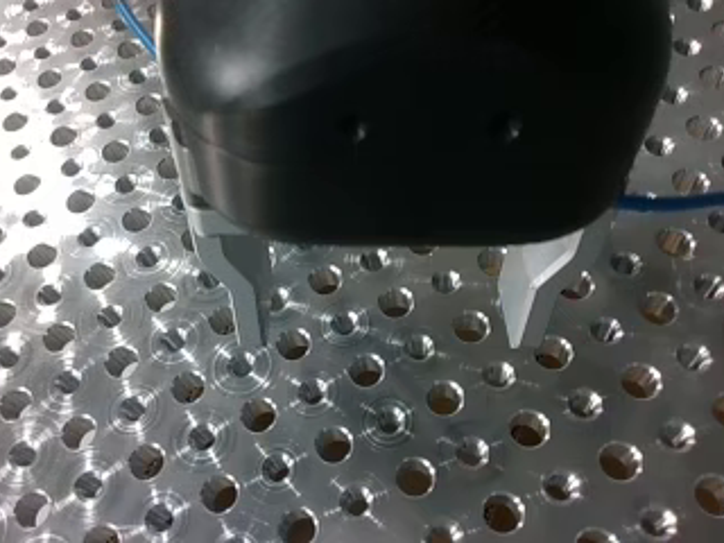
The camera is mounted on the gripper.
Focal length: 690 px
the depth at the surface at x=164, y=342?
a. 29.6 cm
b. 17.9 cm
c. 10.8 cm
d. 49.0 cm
b. 17.9 cm

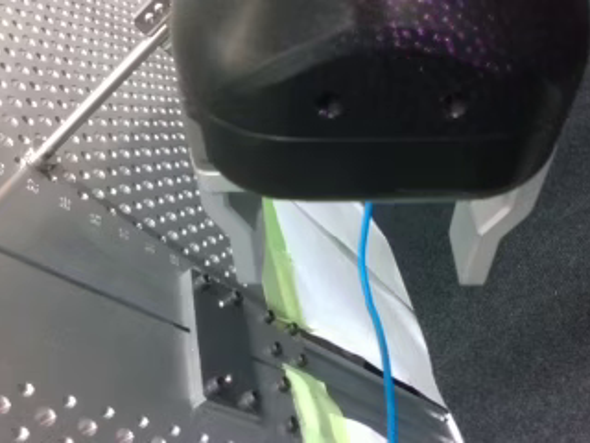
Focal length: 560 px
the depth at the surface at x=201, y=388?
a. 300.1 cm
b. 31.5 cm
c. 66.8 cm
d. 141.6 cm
b. 31.5 cm

